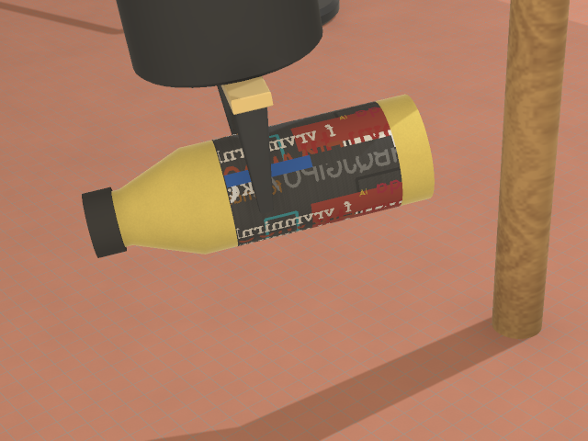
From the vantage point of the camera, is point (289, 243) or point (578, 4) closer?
point (289, 243)

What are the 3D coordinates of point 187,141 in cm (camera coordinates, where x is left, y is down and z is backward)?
(8.4, -6.3, -84.3)

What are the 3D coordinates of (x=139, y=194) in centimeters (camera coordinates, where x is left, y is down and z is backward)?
(6.8, -1.2, -46.8)

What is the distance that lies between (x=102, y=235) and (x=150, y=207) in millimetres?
25

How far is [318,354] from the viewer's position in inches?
23.18

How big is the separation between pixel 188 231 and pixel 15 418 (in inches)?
6.46

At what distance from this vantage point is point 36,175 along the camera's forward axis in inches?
31.55

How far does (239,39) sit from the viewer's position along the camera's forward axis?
1.350ft

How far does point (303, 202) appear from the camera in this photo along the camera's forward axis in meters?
0.47

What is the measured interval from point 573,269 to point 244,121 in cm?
31.0

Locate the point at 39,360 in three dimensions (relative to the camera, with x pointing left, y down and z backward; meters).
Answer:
(0.143, 0.078, -0.595)

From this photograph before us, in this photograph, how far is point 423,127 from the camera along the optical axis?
0.47 meters

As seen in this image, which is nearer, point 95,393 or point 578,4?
point 95,393

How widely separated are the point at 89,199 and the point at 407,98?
0.15 metres

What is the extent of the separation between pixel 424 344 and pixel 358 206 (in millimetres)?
145

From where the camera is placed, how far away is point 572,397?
547 mm

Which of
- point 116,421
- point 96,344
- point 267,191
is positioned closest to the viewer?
point 267,191

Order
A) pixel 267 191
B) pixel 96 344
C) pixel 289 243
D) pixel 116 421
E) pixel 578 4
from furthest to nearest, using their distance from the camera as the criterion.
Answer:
pixel 578 4 > pixel 289 243 > pixel 96 344 > pixel 116 421 > pixel 267 191

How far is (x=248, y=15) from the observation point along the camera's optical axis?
0.41m

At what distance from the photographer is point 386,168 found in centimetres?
46.9

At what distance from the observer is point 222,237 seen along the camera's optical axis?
47.0cm
